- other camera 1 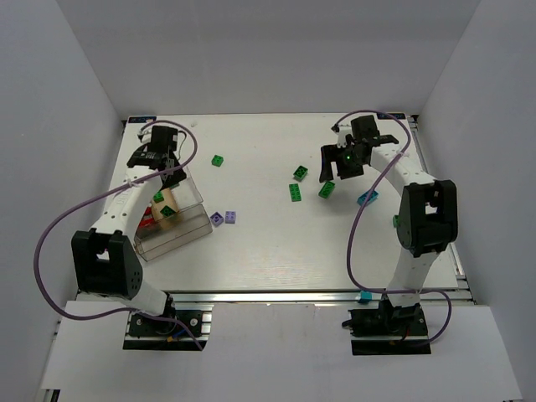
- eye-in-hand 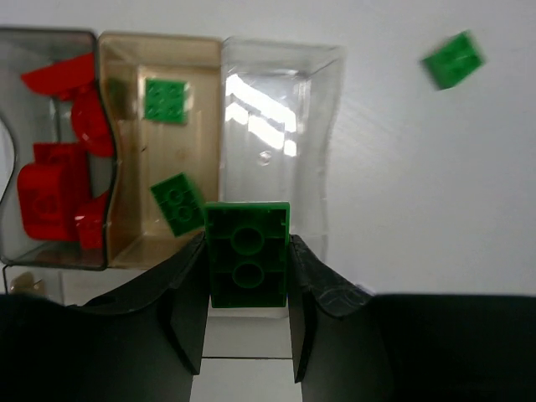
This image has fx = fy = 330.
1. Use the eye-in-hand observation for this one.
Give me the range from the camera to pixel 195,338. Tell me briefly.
Maybe 10.6 cm.
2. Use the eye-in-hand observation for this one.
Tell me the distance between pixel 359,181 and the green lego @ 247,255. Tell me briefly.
approx 20.0 cm
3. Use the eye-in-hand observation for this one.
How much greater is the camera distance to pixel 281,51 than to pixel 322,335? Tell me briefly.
Just about 16.5 cm.
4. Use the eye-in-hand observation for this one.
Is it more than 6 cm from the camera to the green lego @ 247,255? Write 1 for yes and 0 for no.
1
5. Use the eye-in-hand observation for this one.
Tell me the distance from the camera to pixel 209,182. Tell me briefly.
29.4 cm or so.
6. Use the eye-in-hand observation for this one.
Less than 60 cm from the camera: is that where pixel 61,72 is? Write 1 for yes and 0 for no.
1
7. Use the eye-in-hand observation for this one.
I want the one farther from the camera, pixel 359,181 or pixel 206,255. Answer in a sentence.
Pixel 359,181 is the farther one.
